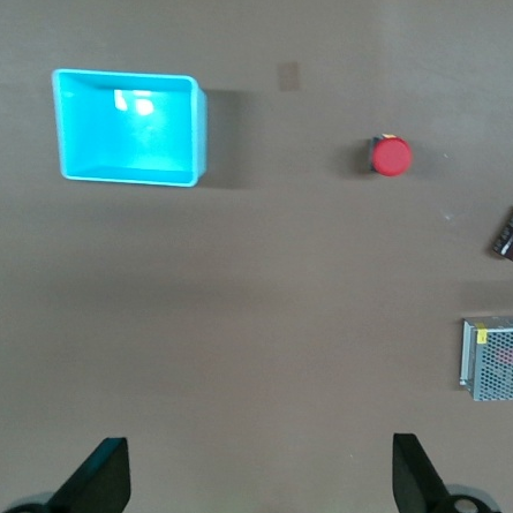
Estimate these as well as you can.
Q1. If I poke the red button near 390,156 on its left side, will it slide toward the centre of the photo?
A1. no

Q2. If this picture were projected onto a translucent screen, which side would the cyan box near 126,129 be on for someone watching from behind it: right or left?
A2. right

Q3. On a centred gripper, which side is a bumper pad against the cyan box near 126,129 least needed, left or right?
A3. right

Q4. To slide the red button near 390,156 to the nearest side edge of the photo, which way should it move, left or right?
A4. right

